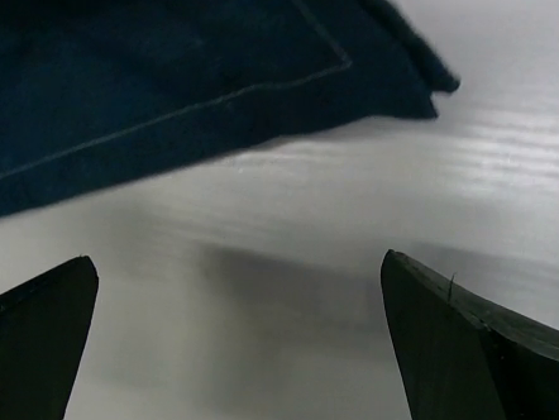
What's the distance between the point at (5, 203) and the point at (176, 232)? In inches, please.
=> Around 3.2 in
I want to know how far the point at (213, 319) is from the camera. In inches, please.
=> Around 7.5 in
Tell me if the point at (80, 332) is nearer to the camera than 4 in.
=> No
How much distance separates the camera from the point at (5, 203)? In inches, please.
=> Around 8.2 in
